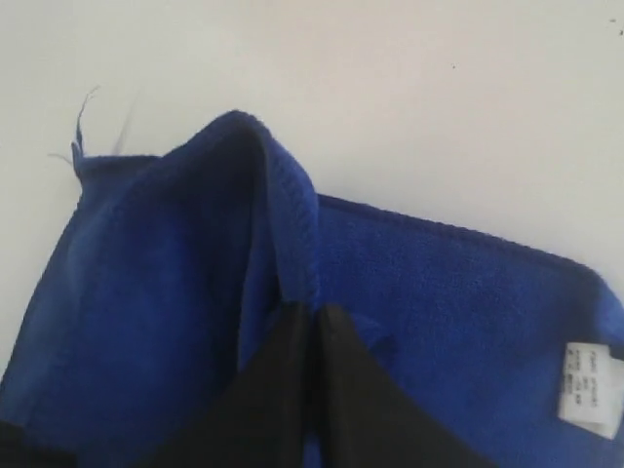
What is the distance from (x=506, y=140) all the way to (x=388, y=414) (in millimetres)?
155

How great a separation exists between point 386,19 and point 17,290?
0.262 metres

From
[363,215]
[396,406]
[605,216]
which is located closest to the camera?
[396,406]

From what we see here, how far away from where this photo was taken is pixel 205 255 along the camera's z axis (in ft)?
0.759

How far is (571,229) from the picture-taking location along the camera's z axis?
179mm

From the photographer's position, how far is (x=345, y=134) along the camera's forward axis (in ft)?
0.753

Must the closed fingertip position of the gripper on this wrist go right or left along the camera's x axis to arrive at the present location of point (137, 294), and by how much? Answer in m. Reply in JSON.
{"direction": "left", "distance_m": 0.083}

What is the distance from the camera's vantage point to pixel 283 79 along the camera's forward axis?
0.834 ft

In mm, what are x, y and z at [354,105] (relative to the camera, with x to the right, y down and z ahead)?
(21, -52, 232)

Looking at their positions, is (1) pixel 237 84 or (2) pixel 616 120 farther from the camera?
(1) pixel 237 84

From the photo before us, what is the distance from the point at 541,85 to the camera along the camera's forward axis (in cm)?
19.8

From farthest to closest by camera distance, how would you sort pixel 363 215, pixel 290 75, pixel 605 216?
1. pixel 290 75
2. pixel 363 215
3. pixel 605 216

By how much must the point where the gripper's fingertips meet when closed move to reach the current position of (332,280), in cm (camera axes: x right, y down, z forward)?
(1.0, -0.3, 8.7)

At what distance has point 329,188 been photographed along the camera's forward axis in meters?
0.225

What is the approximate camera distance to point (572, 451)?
6.30 inches

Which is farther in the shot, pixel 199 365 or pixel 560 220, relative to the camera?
pixel 199 365

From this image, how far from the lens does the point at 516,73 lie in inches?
8.00

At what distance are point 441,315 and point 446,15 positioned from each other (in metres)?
0.138

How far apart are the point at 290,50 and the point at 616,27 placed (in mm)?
148

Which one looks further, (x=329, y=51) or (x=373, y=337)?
(x=329, y=51)

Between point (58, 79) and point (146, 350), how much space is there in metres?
0.213

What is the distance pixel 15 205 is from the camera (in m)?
0.315

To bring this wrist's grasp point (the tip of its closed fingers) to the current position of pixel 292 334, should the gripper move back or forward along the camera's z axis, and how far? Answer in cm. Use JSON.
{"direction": "back", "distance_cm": 2.3}

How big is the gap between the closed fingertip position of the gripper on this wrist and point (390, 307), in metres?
0.081

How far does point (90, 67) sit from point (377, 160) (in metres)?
0.220

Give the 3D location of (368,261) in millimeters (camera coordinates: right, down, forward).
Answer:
(24, 20, 204)

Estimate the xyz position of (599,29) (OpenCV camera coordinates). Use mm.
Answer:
(115, -74, 194)
